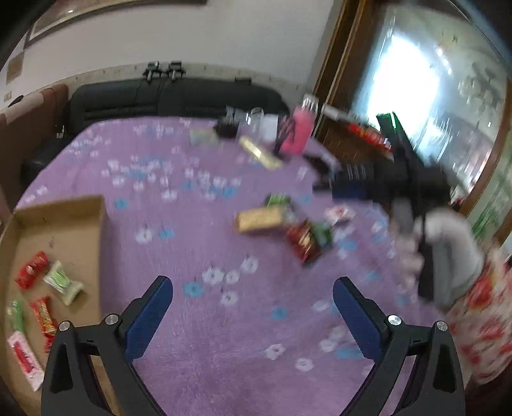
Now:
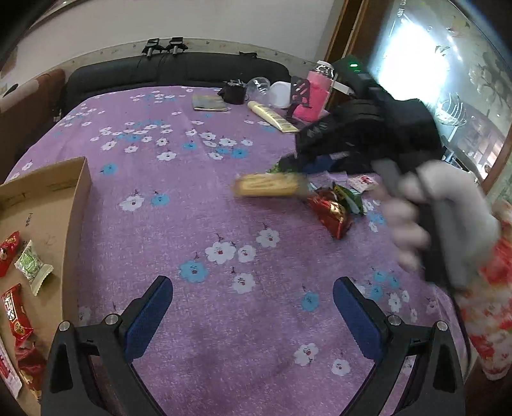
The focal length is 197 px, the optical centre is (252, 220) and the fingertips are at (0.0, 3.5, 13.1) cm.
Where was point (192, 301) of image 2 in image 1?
[191, 310]
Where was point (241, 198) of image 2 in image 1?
[231, 233]
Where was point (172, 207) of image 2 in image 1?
[176, 240]
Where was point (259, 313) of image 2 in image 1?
[239, 321]
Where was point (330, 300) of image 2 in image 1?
[296, 312]
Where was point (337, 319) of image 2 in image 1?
[301, 327]
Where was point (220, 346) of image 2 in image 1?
[210, 343]
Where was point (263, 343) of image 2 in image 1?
[242, 343]
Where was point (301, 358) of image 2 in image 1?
[270, 354]
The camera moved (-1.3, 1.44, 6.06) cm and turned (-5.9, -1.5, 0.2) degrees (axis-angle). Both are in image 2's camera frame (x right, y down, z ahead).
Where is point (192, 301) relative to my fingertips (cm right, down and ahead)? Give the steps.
Same point in image 1: (191, 310)
Lens distortion: too large to triangulate
Estimated depth ≈ 13.6 cm
Right of the camera ≈ -4.6 cm
Down from the camera ≈ 6.1 cm
Offset = (right, down, depth) − fingertips = (-4.6, 6.1, 13.6) − (0.0, 3.5, 13.1) = (-4.6, 2.6, 0.5) cm
Between the fingers? no
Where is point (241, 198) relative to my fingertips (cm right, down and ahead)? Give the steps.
Same point in image 1: (231, 233)
Lens distortion: small
Without the rotation = (231, 233) rotated by (5.9, 1.5, -0.2) degrees = (236, 213)
Disparity in y = 213 − 198 = 15 px
Pixels from centre = 213 − 220 = -7 px
Depth = (focal length × move down − pixels from centre × move ahead) ÷ disparity = (197 × 1.44 − (-7) × 6.06) ÷ 15 = (283.68 − (-42.42)) ÷ 15 = 326.1 ÷ 15 = 21.7 cm
Right of the camera = (x − centre x) × depth ÷ focal length = (241 − 252) × 21.7 ÷ 197 = -1.2 cm
Down from the camera = (y − centre y) × depth ÷ focal length = (198 − 220) × 21.7 ÷ 197 = -2.4 cm
Offset = (right, down, depth) − fingertips = (-1.2, -2.4, 21.7) − (0.0, 3.5, 13.1) = (-1.2, -5.9, 8.6) cm
Between the fingers? no
